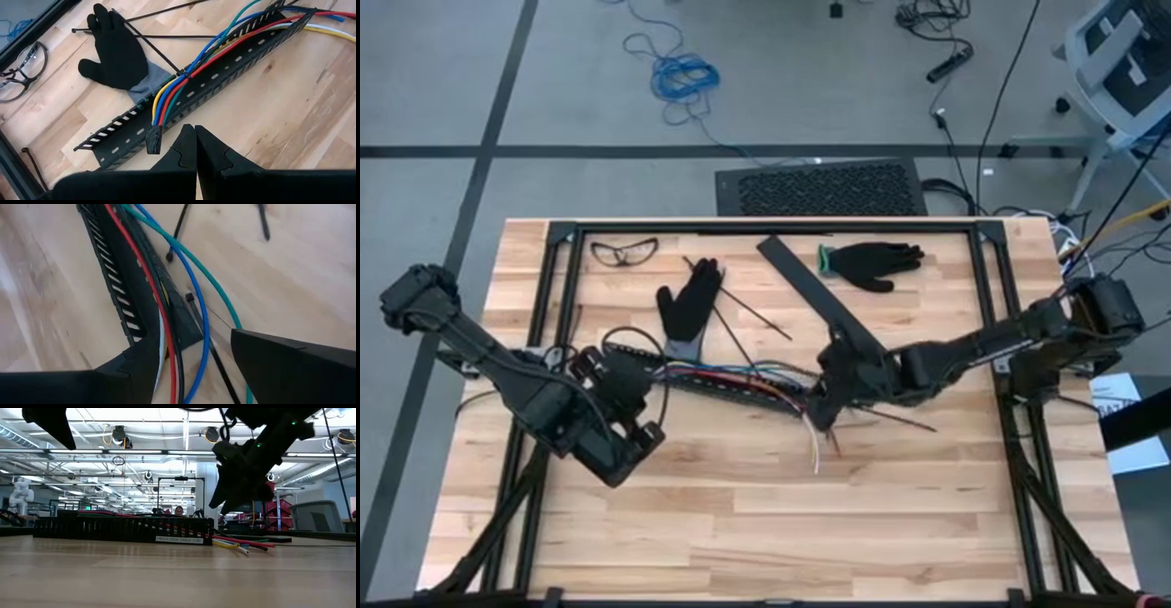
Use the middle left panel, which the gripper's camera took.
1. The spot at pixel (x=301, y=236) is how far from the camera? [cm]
17.3 cm.
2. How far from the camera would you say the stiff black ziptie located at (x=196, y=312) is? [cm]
17.8 cm.
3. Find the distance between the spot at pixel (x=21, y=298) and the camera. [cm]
25.2 cm.
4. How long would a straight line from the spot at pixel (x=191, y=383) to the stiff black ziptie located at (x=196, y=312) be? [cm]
6.5 cm.
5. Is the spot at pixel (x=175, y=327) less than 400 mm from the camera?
Yep.
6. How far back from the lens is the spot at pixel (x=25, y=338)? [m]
0.228 m.
